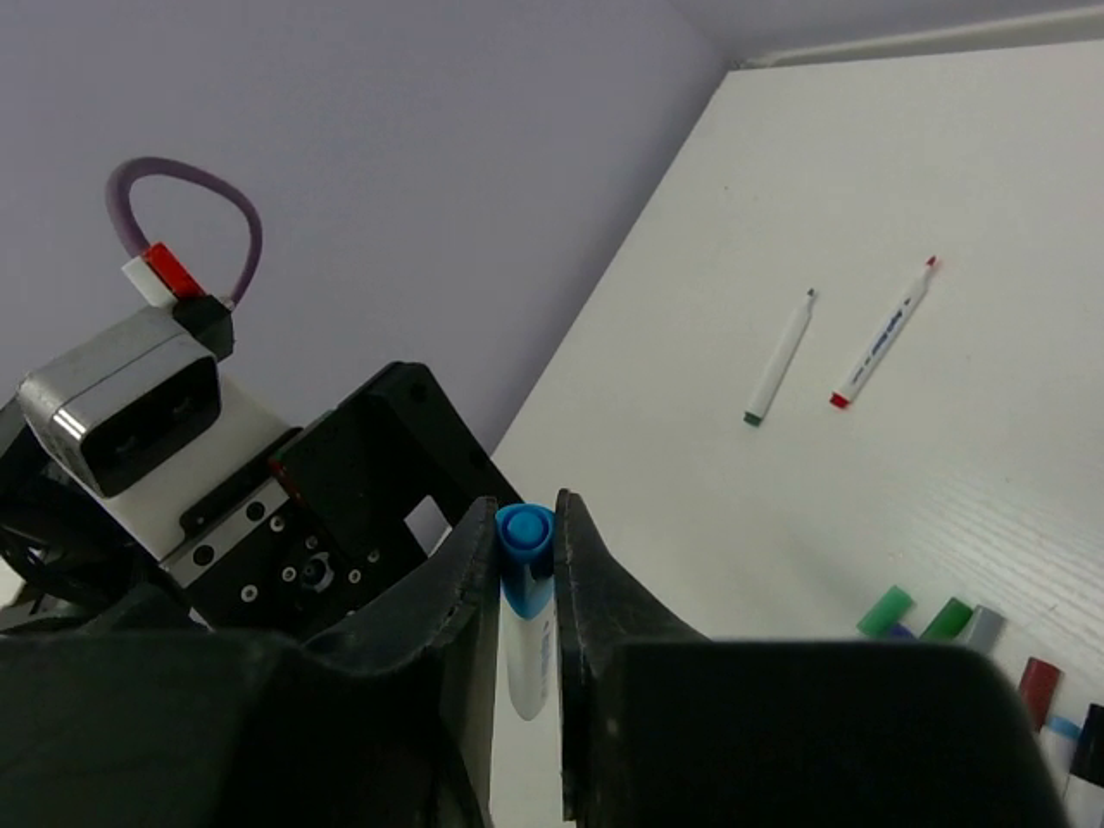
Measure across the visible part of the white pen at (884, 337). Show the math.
True size ~ 11.1 cm
Edge pixels: (836, 406), (938, 262)
Apparent size = sqrt((938 - 836)**2 + (406 - 262)**2) = 176 px
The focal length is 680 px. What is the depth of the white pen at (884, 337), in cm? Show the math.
Depth = focal length * true size / apparent size = 680 * 11.1 / 176 = 42.9 cm
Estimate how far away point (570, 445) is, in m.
0.691
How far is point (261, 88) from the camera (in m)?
0.643
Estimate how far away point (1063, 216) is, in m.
0.377
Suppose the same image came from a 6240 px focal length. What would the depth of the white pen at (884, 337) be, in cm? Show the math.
Depth = focal length * true size / apparent size = 6240 * 11.1 / 176 = 393.5 cm
